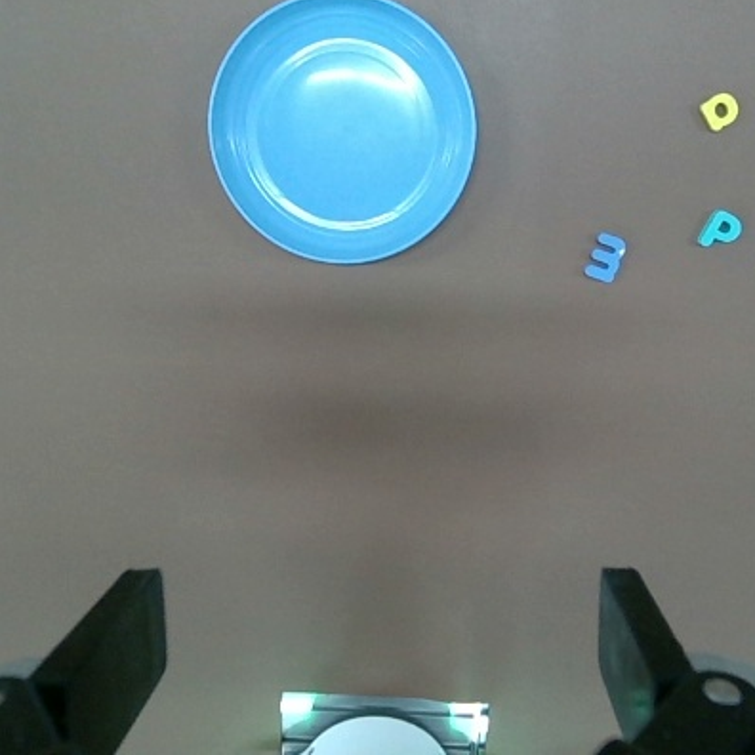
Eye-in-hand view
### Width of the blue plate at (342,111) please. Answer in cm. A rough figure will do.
20 cm.

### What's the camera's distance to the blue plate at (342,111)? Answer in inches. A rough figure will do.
22 in.

